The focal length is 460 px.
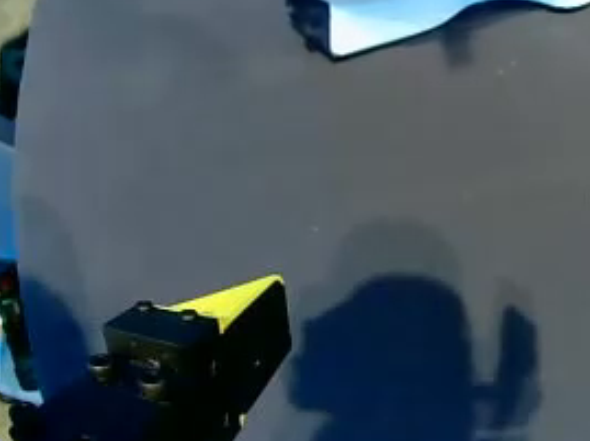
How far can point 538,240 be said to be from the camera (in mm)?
229

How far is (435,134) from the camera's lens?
0.812 feet

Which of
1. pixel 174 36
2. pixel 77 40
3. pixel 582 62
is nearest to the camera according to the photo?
pixel 582 62

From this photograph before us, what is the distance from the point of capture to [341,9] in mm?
237

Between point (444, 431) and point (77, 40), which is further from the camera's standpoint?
point (77, 40)

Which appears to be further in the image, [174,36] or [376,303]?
[174,36]

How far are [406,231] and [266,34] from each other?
0.151 m

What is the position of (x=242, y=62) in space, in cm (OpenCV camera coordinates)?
(-3.7, -9.6, 28.0)

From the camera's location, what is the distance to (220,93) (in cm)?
28.2

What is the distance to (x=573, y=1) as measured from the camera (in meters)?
0.225

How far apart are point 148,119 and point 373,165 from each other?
0.152 meters

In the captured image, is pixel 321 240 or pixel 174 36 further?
pixel 174 36

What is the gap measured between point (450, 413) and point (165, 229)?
0.195 meters

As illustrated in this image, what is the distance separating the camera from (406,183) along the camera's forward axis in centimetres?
24.9

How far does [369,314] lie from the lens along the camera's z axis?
0.816 feet

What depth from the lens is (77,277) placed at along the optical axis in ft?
0.968

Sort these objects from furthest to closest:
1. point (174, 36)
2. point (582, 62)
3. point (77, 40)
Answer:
1. point (77, 40)
2. point (174, 36)
3. point (582, 62)

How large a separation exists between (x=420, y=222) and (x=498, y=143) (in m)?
0.064

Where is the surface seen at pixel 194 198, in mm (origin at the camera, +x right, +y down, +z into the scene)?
(-62, -11, 279)

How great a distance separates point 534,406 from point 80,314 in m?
0.287

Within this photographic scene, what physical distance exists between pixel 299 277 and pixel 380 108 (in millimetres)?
107

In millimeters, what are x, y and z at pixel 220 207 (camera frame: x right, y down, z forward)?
(-45, -6, 274)

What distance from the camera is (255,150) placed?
0.892 feet
